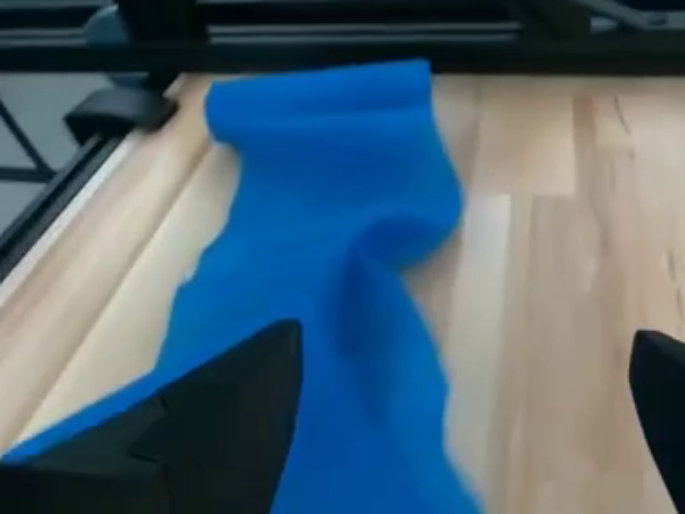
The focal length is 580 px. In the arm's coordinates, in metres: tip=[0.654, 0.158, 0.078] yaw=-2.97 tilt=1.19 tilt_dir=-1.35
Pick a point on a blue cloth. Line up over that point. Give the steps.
Blue cloth: at (347, 203)
Where the gripper would land: (487, 507)
Gap right in the picture ≈ -0.044 m
Gap up in the picture ≈ 0.111 m
Picture right, in the arm's axes = (cos(yaw), sin(yaw)) = (cos(-2.97), sin(-2.97)) = (-0.985, -0.171)
Picture up, in the arm's axes = (-sin(yaw), cos(yaw)) = (0.171, -0.985)
Move = gap right × picture right + gap up × picture up = -0.044 × (-0.985, -0.171) + 0.111 × (0.171, -0.985) = (0.062, -0.102) m
New position = tip + move = (0.654, 0.158) + (0.062, -0.102) = (0.716, 0.056) m
Length of the move = √(0.062² + (-0.102)²) = 0.119 m
Lined up before the move (within 0.02 m)? 0.119 ≥ 0.02, so no
